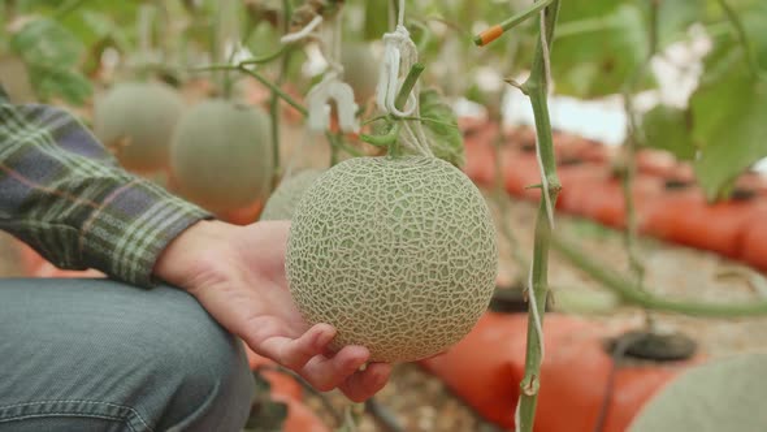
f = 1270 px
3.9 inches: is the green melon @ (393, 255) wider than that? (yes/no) Yes.
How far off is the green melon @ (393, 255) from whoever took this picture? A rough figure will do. ~32 inches.
